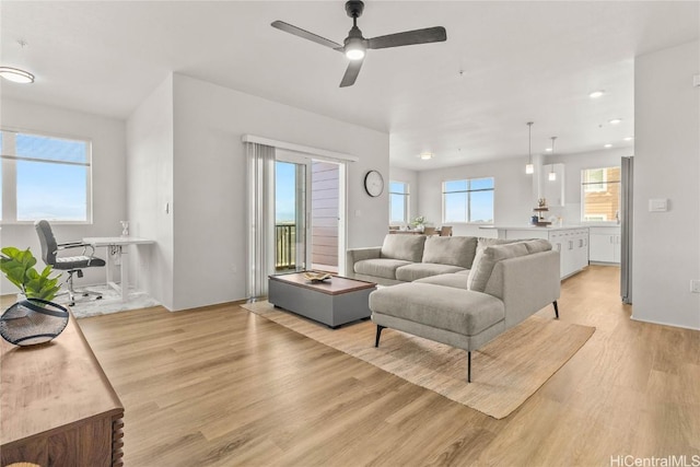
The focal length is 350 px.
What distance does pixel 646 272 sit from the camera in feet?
11.6

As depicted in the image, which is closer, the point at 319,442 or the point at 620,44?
the point at 319,442

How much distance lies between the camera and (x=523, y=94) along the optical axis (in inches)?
182

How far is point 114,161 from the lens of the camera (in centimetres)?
570

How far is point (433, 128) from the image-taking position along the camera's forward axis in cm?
639

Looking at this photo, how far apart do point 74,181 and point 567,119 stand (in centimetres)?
795

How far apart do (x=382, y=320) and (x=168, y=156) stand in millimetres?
3148

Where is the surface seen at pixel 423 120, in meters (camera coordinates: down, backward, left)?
(-1.91, -5.90, -1.25)

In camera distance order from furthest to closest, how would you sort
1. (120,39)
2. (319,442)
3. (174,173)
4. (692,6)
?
(174,173) > (120,39) > (692,6) > (319,442)

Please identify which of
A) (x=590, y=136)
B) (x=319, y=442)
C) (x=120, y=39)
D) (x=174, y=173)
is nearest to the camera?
(x=319, y=442)

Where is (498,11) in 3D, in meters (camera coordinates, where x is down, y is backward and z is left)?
(-1.76, -2.75, -1.17)

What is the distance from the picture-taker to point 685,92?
3.32m

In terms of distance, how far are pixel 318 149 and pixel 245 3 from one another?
273cm

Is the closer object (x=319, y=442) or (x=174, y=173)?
(x=319, y=442)

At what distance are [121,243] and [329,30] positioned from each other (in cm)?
336

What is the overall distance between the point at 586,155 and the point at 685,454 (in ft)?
28.1

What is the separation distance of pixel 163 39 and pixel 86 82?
70.3 inches

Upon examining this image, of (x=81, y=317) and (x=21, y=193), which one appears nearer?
(x=81, y=317)

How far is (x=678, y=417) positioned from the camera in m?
1.83

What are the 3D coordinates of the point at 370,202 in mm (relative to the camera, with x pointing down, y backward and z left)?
(-556, -6309, -367)

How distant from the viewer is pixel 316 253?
7.07 meters

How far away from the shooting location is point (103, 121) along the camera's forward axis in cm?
557

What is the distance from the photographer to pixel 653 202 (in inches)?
137
